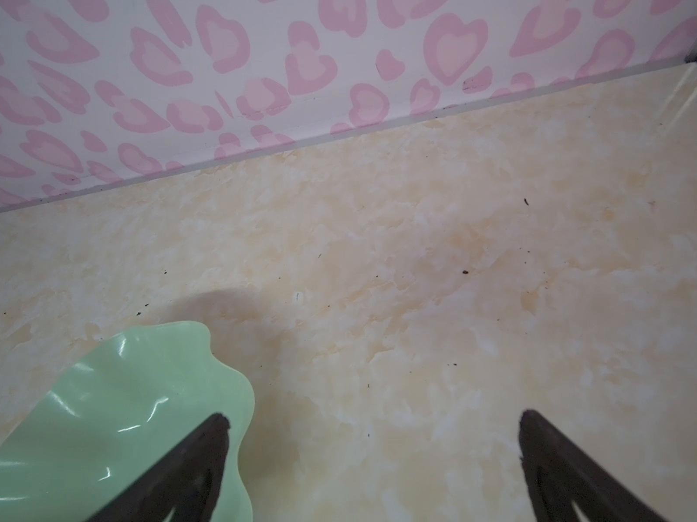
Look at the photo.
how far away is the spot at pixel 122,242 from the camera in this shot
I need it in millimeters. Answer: 435mm
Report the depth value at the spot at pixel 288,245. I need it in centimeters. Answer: 35cm
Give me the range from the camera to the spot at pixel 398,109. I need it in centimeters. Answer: 41cm
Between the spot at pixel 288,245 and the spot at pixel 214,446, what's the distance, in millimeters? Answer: 267mm
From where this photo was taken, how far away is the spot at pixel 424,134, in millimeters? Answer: 364mm
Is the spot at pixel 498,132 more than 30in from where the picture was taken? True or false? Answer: false
